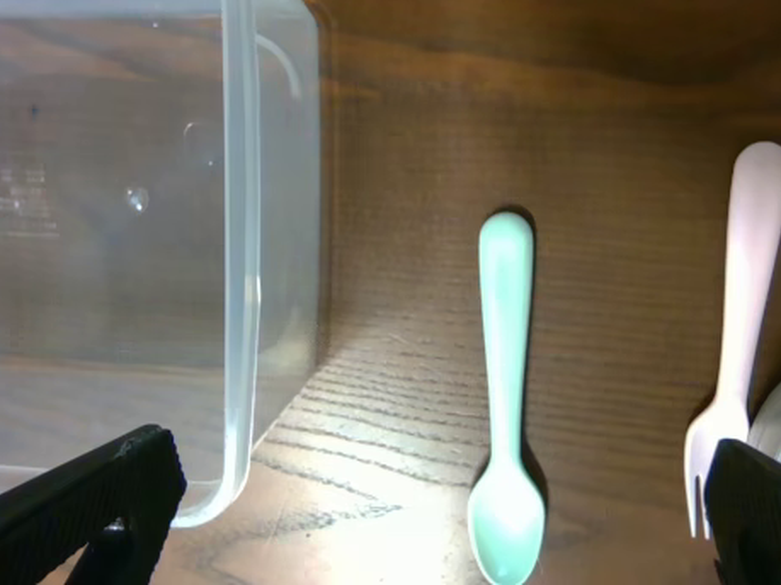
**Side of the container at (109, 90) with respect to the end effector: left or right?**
Left.

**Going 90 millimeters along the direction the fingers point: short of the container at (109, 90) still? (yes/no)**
Yes.

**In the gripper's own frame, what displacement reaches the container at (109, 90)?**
148 millimeters left; 45 millimeters up; 186 millimeters forward.

